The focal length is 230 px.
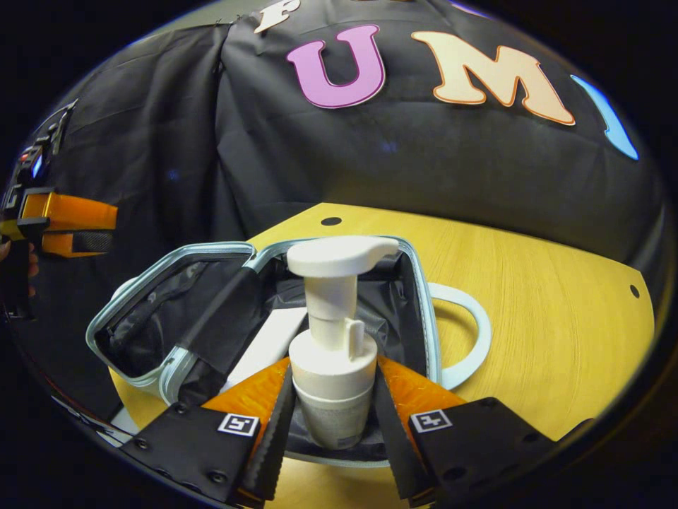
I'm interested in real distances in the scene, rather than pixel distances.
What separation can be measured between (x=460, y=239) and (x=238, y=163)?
0.82 m

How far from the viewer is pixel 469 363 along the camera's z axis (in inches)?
6.07

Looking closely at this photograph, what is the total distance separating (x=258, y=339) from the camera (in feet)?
0.79

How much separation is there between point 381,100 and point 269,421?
0.66m

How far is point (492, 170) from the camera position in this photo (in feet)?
1.36

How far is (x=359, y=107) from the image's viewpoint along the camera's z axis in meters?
0.48

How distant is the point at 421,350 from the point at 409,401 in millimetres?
102

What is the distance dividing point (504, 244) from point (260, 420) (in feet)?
1.88

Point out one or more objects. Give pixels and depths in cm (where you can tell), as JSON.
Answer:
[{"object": "white pump bottle", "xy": [333, 339], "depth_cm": 9.2}, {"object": "table", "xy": [551, 304]}, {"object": "suitcase", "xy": [421, 304], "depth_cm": 21.5}]

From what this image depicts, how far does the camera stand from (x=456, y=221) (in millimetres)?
549

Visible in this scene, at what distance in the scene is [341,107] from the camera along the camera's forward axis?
0.50 metres

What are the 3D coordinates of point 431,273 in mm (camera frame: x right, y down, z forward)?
(169, 39, 389)

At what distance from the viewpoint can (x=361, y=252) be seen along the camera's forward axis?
0.265 ft

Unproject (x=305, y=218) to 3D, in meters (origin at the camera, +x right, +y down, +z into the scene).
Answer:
(-0.098, -0.120, 0.657)

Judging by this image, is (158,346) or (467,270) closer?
(158,346)

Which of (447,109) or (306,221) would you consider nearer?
(447,109)

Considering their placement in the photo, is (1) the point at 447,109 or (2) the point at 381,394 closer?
(2) the point at 381,394

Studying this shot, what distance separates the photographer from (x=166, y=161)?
0.59 m
